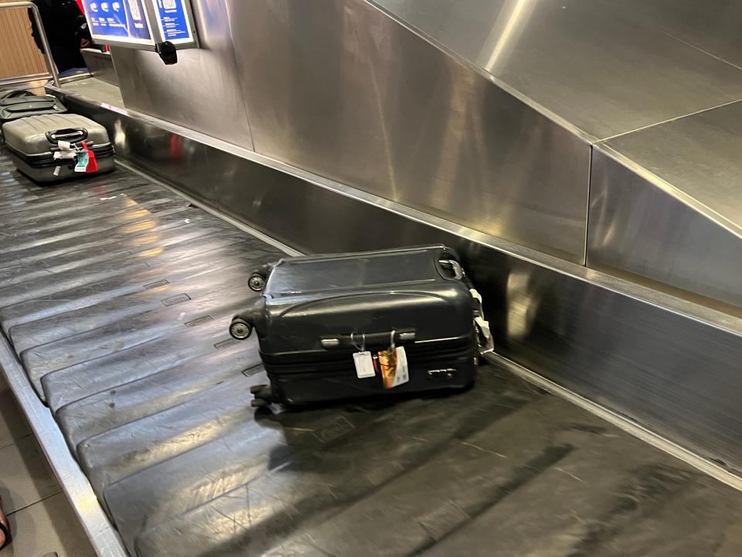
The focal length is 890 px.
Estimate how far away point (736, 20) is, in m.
2.750
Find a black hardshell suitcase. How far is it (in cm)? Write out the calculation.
Location: (362, 322)
Endpoints: (232, 333), (473, 312)
Size in pixels = sqrt((473 - 232)^2 + (333 - 312)^2) = 242 px
Real size: about 62.9 cm
Depth = focal length * real size / size in pixels = 890 * 62.9 / 242 = 231.3 cm
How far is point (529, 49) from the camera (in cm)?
249.4
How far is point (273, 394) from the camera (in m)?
2.397
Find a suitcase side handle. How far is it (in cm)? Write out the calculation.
Location: (369, 339)
Endpoints: (321, 343), (416, 335)
Size in pixels = sqrt((416 - 321)^2 + (343 - 335)^2) = 95 px
Real size: about 24.4 cm
Depth = focal length * real size / size in pixels = 890 * 24.4 / 95 = 228.6 cm
